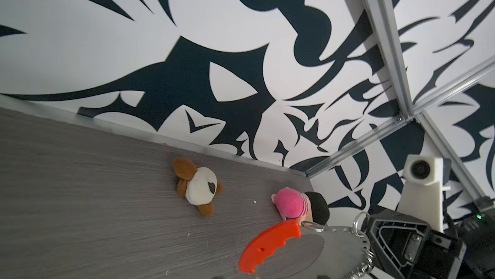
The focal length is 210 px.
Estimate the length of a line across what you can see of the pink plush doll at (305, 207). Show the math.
Actual size ≈ 17.4 cm
Edge pixels: (273, 202), (329, 212)
Apparent size = √((329 − 273)² + (212 − 202)²) = 57 px
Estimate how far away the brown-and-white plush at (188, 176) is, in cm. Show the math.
Actual size ≈ 9.2 cm
Edge pixels: (172, 163), (213, 197)
Apparent size = √((213 − 172)² + (197 − 163)²) = 53 px
Distance = focal length × actual size ÷ apparent size = 210 × 9.2 ÷ 53 = 36.5 cm
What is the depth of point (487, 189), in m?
0.618
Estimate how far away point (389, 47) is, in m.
0.413
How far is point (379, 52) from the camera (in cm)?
45.8
